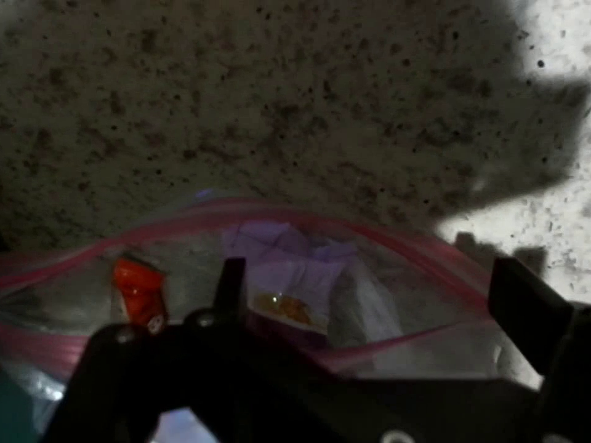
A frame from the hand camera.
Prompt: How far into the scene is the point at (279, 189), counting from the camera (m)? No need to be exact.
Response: About 0.20 m

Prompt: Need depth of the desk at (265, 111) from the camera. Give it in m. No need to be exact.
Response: About 0.18 m

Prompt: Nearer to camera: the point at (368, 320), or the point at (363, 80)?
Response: The point at (363, 80)

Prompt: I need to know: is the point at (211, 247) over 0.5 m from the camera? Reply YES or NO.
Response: NO

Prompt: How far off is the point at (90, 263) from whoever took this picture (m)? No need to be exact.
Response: About 0.23 m

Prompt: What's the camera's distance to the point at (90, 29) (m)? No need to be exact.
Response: About 0.18 m

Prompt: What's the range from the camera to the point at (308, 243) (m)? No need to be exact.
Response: About 0.21 m

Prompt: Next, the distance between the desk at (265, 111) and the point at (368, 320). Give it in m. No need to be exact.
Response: About 0.11 m

